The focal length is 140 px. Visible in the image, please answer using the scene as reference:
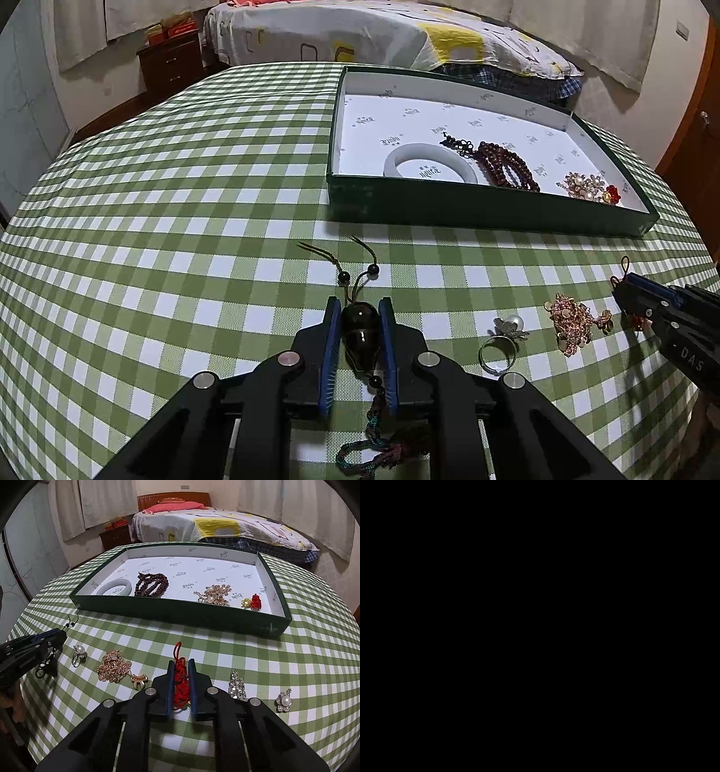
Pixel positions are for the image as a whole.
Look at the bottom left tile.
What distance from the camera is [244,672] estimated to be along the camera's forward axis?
121 millimetres

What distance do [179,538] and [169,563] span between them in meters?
0.383

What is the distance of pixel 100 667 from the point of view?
12.7 centimetres

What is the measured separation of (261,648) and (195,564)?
0.206 m

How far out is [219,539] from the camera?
46.3 centimetres

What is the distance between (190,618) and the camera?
0.499 ft

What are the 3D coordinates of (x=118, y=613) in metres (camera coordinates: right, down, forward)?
(-0.090, -0.024, 0.182)

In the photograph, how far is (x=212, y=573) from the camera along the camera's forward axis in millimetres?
233

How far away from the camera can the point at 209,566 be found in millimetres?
251

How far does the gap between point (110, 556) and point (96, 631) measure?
0.424 meters

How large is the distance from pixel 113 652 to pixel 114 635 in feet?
0.100

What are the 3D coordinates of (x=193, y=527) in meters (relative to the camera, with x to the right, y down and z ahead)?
(0.043, -0.383, 0.406)

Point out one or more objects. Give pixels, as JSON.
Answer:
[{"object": "red knotted cord charm", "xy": [180, 677]}]

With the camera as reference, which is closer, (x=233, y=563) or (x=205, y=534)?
(x=233, y=563)

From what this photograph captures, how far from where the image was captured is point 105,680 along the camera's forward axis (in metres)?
0.123

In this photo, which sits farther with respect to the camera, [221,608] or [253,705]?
[221,608]

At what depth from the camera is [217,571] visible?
0.236 meters

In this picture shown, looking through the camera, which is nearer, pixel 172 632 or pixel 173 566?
pixel 172 632
